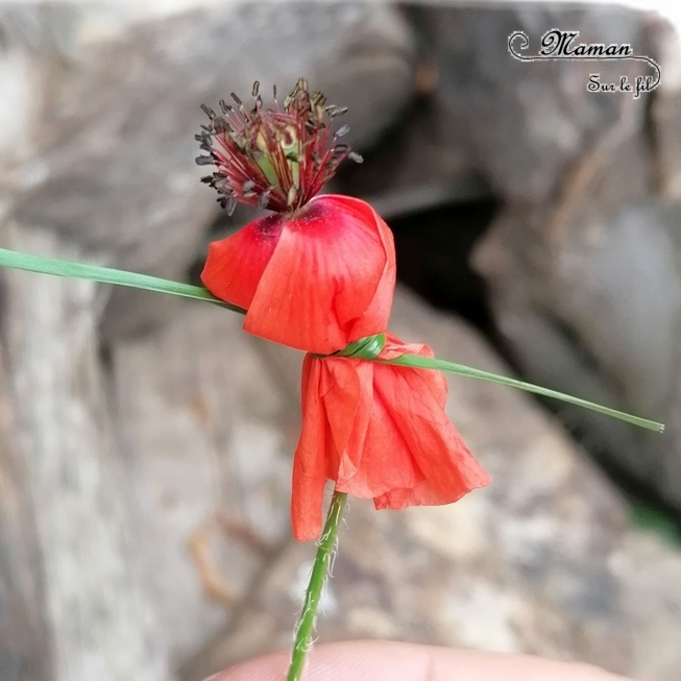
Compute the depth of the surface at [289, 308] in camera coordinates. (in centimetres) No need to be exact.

Roughly 12 centimetres.

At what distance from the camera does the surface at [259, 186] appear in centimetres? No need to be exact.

It's 12 centimetres away.

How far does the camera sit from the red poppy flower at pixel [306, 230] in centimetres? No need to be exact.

It's roughly 12 centimetres from the lens.

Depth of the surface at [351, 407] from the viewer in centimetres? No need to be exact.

Estimated at 12 centimetres.

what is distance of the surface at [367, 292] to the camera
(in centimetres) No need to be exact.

12 centimetres or so.

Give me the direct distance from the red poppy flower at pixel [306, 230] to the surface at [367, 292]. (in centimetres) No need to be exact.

The distance is about 1 centimetre.

